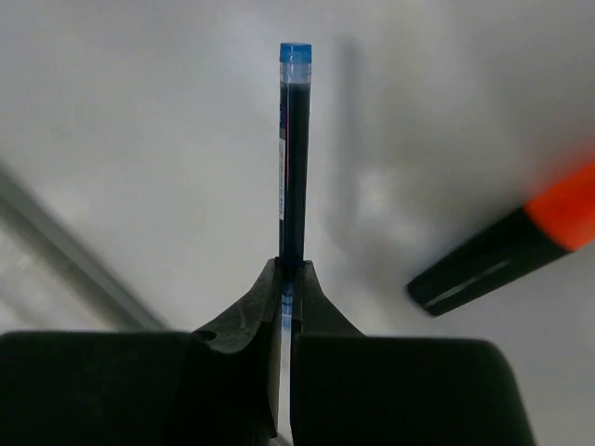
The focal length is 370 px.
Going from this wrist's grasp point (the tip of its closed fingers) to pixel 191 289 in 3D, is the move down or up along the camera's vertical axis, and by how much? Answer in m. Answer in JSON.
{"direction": "down", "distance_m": 0.029}

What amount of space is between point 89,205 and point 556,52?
0.26 m

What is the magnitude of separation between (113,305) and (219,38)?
252 mm

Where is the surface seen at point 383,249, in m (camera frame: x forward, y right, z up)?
(0.182, 0.039, -0.015)

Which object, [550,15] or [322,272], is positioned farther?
[322,272]

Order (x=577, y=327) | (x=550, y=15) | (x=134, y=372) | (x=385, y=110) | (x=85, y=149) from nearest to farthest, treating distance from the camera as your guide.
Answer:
(x=134, y=372)
(x=550, y=15)
(x=385, y=110)
(x=577, y=327)
(x=85, y=149)

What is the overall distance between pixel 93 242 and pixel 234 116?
16.9 cm

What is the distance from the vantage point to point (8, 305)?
1.216 feet

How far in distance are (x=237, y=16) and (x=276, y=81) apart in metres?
0.03

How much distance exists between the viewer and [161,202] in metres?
0.22

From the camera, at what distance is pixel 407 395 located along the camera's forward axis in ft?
0.10

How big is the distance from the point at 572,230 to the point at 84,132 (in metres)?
0.24

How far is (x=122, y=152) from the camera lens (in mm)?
206

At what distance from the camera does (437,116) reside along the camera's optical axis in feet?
0.46

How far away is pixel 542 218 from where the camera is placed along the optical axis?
0.13 metres

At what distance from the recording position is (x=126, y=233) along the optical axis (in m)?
0.25

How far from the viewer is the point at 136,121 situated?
7.48 inches

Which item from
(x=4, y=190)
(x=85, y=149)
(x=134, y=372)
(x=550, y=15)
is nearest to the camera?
(x=134, y=372)

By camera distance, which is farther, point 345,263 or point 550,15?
point 345,263

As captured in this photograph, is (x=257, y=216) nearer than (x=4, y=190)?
Yes

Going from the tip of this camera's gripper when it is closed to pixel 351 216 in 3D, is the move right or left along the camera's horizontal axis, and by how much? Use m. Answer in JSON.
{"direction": "right", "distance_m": 0.028}

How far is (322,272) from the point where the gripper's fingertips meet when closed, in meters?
0.06

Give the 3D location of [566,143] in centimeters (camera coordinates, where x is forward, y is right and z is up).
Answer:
(13.0, 9.4, 2.8)

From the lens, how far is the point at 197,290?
0.833 ft

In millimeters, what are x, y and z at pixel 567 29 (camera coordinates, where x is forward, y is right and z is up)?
(113, 82, 60)

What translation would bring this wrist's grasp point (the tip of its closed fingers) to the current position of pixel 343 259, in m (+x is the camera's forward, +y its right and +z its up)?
(0.045, 0.026, -0.002)

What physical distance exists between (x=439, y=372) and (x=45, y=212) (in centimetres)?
31.0
